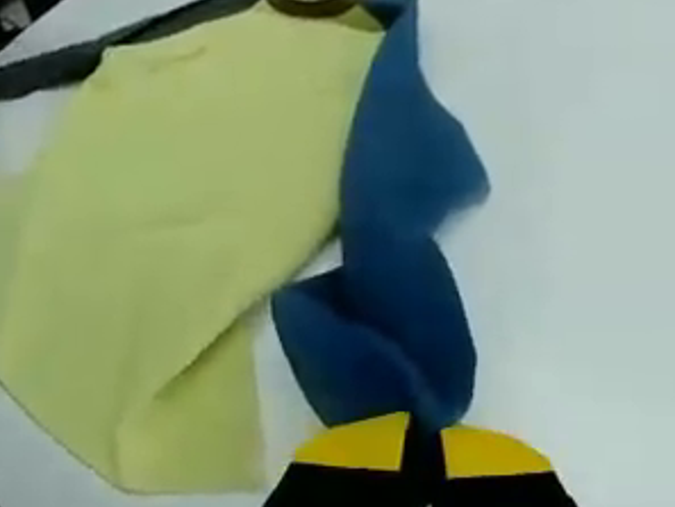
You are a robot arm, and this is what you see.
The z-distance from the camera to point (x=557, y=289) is 0.218m.
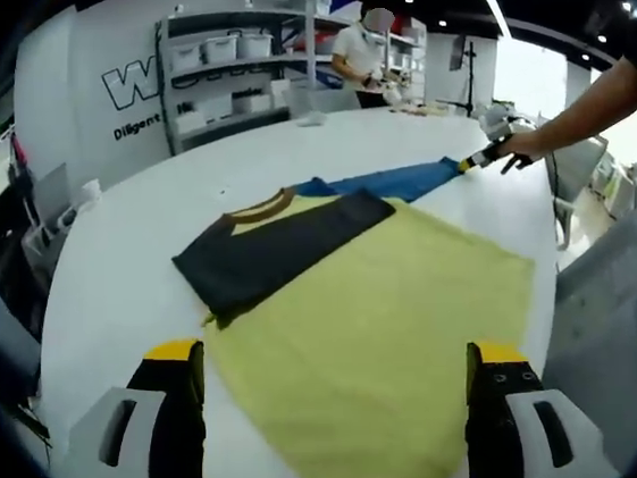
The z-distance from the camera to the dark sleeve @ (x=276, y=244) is 0.314m.
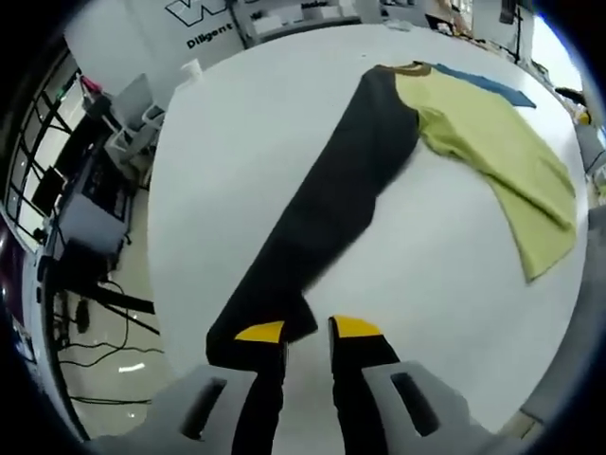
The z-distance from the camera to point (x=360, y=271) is 0.136m.
